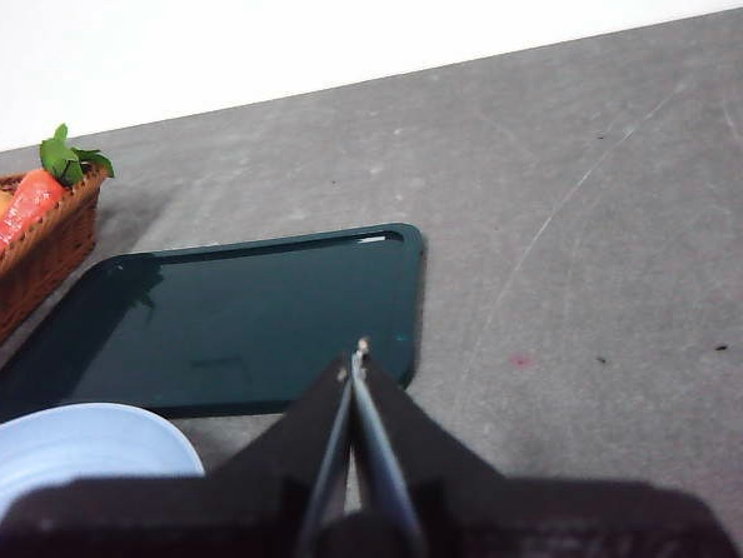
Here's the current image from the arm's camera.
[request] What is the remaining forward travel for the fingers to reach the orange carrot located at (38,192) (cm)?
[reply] 33.5 cm
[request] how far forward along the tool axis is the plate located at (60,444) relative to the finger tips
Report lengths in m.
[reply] 0.139 m
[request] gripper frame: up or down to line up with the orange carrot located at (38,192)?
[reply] Down
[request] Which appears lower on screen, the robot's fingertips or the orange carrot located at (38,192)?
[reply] The robot's fingertips
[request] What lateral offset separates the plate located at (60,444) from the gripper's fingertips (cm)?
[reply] Left 15.4 cm
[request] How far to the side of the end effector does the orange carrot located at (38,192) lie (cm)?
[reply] Left 25.0 cm
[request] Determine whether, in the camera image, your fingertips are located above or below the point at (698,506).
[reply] Above
